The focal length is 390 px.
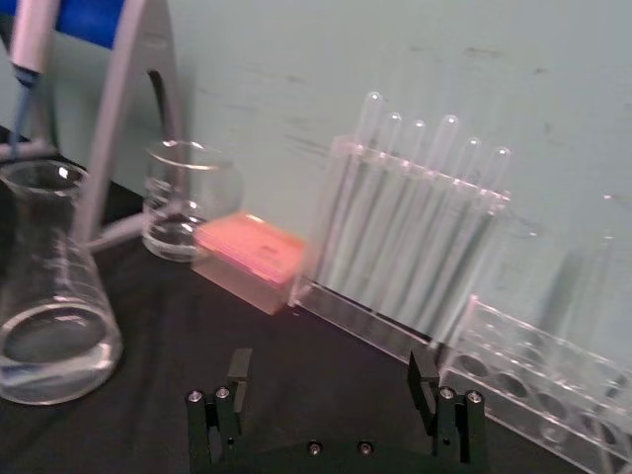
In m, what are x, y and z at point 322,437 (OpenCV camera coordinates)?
(0.007, 0.152, 0.292)

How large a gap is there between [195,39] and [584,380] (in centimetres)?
55.0

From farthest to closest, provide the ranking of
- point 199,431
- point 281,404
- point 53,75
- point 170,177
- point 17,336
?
1. point 53,75
2. point 170,177
3. point 281,404
4. point 17,336
5. point 199,431

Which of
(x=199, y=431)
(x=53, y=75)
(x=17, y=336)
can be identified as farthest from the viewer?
(x=53, y=75)

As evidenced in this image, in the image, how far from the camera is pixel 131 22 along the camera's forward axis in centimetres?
36.2

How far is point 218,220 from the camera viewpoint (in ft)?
1.473

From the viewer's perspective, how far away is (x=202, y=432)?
0.125m

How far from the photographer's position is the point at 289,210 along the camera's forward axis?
47.2 cm

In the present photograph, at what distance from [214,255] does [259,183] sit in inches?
4.53

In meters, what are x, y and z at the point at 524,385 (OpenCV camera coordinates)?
(0.197, 0.138, 0.359)

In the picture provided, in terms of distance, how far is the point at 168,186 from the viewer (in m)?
0.406

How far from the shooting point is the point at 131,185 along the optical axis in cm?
58.4

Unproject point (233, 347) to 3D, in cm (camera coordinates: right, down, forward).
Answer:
(-7.3, 10.0, 35.3)

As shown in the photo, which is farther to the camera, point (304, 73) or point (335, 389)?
point (304, 73)

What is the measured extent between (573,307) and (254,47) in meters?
0.423

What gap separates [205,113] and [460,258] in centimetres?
34.8

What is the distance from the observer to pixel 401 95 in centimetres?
37.6

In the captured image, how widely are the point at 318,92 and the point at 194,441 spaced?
0.367 metres

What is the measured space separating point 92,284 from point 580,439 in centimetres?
41.7

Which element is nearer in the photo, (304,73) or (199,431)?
(199,431)

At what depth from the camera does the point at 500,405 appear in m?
0.347

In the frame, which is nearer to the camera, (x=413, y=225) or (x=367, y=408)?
(x=367, y=408)

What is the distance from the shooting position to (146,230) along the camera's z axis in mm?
445
